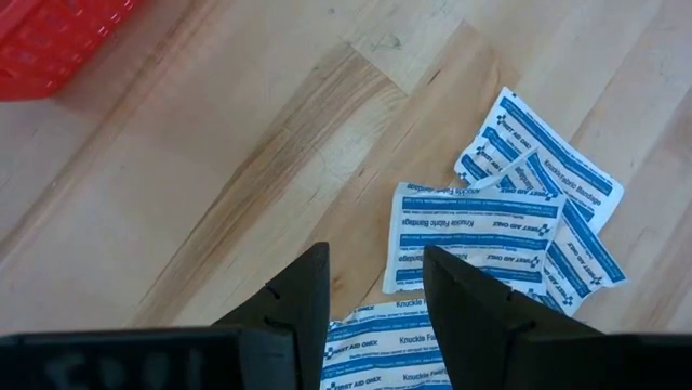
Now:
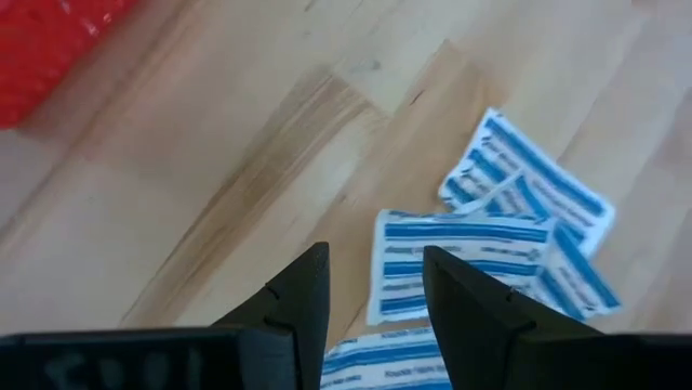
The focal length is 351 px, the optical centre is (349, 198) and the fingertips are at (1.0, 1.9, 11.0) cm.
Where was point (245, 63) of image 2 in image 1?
[271, 39]
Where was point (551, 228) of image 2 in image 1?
[562, 204]
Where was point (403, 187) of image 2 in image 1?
[420, 162]
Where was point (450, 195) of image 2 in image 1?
[465, 171]
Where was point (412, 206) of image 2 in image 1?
[428, 180]
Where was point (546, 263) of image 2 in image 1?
[555, 238]
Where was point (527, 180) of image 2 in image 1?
[539, 158]
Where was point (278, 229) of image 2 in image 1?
[301, 199]
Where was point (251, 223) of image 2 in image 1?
[275, 194]
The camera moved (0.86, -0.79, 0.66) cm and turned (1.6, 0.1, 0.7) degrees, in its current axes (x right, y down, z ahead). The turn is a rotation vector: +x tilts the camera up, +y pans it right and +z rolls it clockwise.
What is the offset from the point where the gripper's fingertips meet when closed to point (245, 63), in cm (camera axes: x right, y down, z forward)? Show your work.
In image 1: (271, 39)
Lens distortion: small
With the camera's turn undone = (271, 39) rotated by (-1.6, -0.1, -0.7) degrees = (269, 52)
Shift in x = 269 − 245 = 24 px
Pixels from centre = 269 − 349 = -80 px
Depth = (focal length × move right − pixels from centre × move ahead) ÷ shift = (351 × 0.86 − (-80) × 0.66) ÷ 24 = (301.86 − (-52.8)) ÷ 24 = 354.66 ÷ 24 = 14.8 cm
Right of the camera = (x − centre x) × depth ÷ focal length = (245 − 349) × 14.8 ÷ 351 = -4.4 cm
Down from the camera = (y − centre y) × depth ÷ focal length = (63 − 198) × 14.8 ÷ 351 = -5.7 cm
Offset = (right, down, depth) − fingertips = (-4.4, -5.7, 14.8) − (1.0, 1.9, 11.0) = (-5.4, -7.6, 3.8) cm
Between the fingers? no
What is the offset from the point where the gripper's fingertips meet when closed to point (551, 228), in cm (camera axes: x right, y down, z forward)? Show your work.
In image 1: (562, 204)
Lens distortion: small
With the camera's turn undone = (562, 204) rotated by (-1.6, -0.1, -0.7) degrees = (561, 211)
Shift in y = 211 − 228 = -17 px
Pixels from centre = 211 − 198 = 13 px
Depth = (focal length × move down − pixels from centre × move ahead) ÷ shift = (351 × (-0.79) − 13 × 0.66) ÷ (-17) = (-277.29 − 8.58) ÷ (-17) = -285.87 ÷ (-17) = 16.8 cm
Right of the camera = (x − centre x) × depth ÷ focal length = (551 − 349) × 16.8 ÷ 351 = 9.7 cm
Down from the camera = (y − centre y) × depth ÷ focal length = (228 − 198) × 16.8 ÷ 351 = 1.4 cm
Offset = (right, down, depth) − fingertips = (9.7, 1.4, 16.8) − (1.0, 1.9, 11.0) = (8.7, -0.5, 5.8) cm
Between the fingers? no
